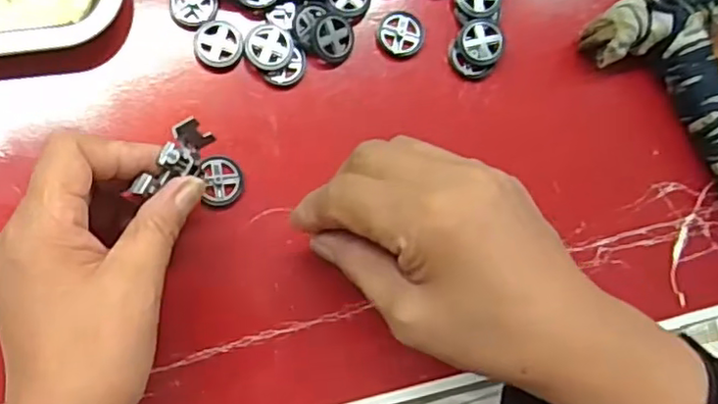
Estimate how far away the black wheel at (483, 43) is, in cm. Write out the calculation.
Opposite edges: (456, 43), (504, 43)
Real span ~ 2.8 cm
Span in the image = 504 - 456 = 48 px
Focal length ~ 650 px
Distance from the camera = focal length * real span / span in the image = 650 * 2.8 / 48 = 37.9 cm
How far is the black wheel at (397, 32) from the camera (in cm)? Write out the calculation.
Opposite edges: (400, 10), (400, 59)
Real span ~ 2.8 cm
Span in the image = 59 - 10 = 49 px
Distance from the camera = focal length * real span / span in the image = 650 * 2.8 / 49 = 37.1 cm
